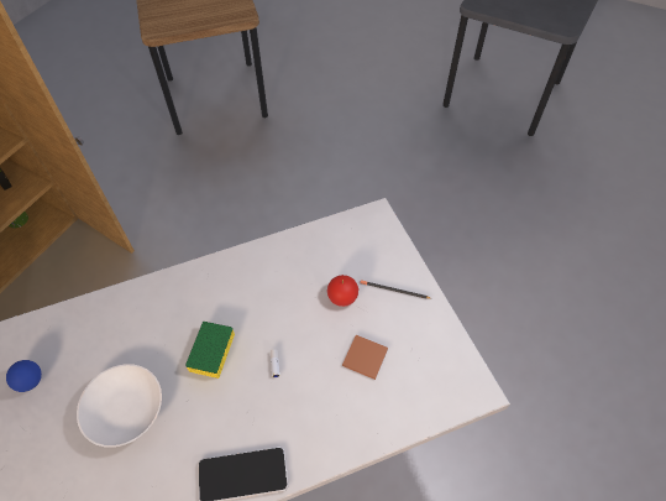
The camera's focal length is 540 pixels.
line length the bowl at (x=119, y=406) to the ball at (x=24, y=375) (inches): 6.8
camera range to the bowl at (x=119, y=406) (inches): 37.1
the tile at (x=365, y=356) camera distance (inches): 39.0
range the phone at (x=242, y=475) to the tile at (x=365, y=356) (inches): 11.6
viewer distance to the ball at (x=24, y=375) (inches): 36.4
